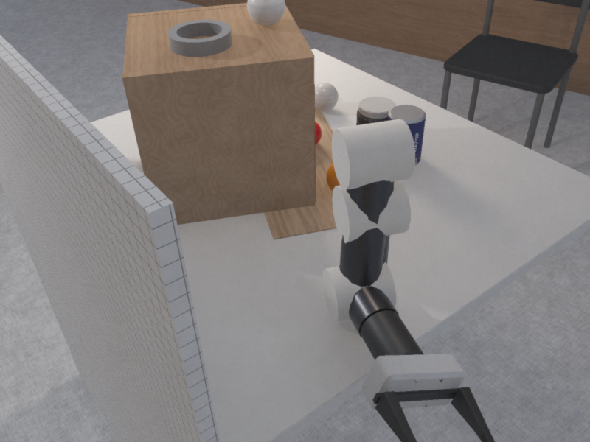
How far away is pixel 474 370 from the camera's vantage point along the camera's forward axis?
1.75m

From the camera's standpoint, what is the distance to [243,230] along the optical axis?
3.471ft

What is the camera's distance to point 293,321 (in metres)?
0.88

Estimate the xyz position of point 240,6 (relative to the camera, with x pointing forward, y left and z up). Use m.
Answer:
(1.131, 0.106, 0.416)

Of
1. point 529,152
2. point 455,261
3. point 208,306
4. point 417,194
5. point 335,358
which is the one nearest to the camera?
point 335,358

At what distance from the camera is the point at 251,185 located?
105.2 centimetres

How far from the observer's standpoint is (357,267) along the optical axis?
771 millimetres

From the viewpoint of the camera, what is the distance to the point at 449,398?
69.2 centimetres

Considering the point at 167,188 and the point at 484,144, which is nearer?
the point at 167,188

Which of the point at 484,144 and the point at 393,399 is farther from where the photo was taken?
the point at 484,144

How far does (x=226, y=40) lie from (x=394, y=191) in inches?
16.09

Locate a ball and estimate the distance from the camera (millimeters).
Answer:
(325, 96), 1357 millimeters

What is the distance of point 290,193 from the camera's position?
1.08 meters

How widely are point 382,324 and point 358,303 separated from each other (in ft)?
0.17

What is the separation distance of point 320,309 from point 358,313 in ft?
0.48

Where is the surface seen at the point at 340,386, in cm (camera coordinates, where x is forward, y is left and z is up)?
(79.0, -6.1, -22.4)

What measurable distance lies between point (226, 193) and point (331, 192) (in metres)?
0.21

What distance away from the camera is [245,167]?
40.42 inches
